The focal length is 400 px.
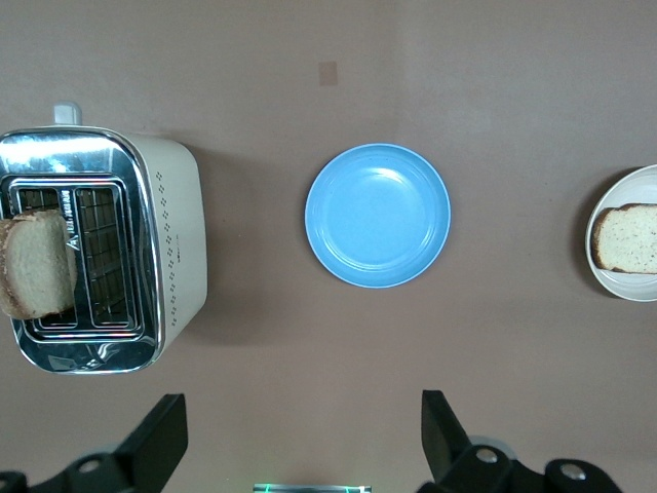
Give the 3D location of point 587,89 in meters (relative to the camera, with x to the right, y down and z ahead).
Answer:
(0.348, -0.219, 0.535)

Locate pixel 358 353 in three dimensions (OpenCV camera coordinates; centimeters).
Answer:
(4.1, 15.8, 61.0)

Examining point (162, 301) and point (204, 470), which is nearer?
point (162, 301)

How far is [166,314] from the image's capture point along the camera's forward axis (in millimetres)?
417

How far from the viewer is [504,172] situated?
55.6 cm

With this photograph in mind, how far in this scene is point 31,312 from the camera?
364 mm

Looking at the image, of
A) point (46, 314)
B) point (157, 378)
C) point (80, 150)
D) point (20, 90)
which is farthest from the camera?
point (157, 378)

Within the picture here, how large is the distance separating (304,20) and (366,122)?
15.2cm

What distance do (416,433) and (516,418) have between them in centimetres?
16.5

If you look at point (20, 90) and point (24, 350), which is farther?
point (20, 90)

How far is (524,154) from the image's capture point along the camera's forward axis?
0.552 m

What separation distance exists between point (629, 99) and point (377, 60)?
0.351 metres

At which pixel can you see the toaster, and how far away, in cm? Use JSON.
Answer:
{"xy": [181, 242], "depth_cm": 45.1}

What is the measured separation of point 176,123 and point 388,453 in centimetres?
59.9

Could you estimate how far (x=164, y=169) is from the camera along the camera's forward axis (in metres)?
0.420

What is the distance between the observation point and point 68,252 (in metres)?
0.380

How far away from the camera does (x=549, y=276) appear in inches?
23.23

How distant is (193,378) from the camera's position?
2.008 feet
